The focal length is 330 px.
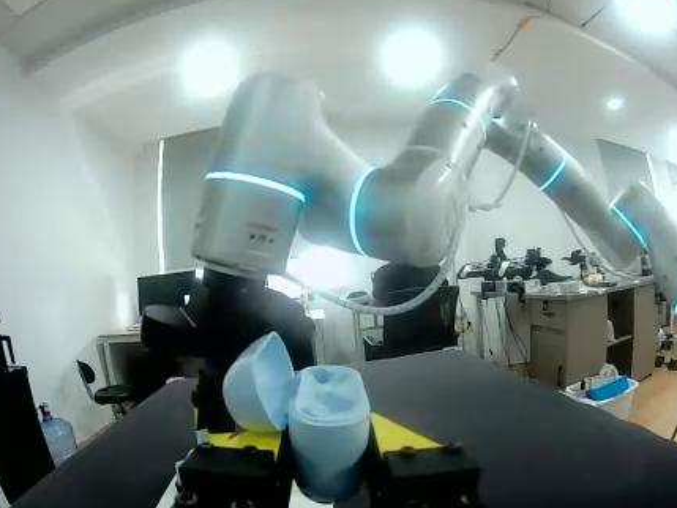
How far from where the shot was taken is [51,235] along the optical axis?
5.089 ft

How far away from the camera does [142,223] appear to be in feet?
8.659

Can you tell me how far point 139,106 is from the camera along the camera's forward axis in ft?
6.849

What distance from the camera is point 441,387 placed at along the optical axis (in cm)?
49.2

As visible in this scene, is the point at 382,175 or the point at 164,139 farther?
the point at 164,139

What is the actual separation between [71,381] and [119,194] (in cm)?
161.5

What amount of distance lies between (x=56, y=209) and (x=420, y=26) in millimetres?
2645

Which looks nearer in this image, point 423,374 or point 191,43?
point 423,374

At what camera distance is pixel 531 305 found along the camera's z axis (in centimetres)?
173.8

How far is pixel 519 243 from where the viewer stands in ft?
9.508

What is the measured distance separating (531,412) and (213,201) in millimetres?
429

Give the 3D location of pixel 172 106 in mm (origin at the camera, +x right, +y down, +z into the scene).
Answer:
(-1304, -1227, 2250)

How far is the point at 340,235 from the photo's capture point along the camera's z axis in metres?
0.322

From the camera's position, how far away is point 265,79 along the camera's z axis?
27.8 centimetres

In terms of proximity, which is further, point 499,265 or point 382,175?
point 499,265

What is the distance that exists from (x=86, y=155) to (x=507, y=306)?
129.21 inches

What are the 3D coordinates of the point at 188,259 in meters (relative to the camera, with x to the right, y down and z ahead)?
(-1.277, 0.025, 2.639)
